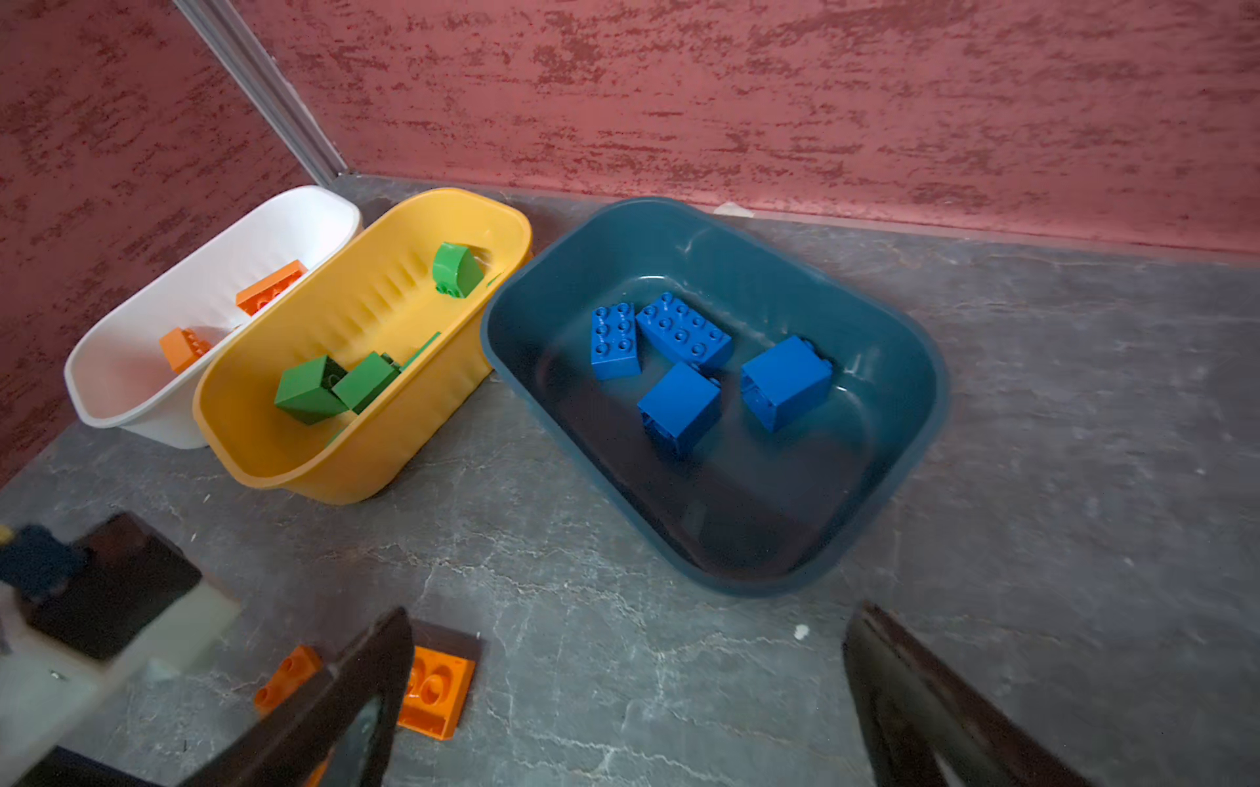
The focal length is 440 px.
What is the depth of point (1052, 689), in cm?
18.6
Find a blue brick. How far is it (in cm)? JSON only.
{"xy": [785, 378], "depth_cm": 25.1}
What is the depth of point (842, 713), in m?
0.196
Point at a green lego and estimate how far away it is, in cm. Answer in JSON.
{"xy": [304, 395], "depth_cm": 33.1}
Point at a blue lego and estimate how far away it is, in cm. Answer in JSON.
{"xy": [676, 326], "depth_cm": 30.4}
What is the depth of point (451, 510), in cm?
29.1
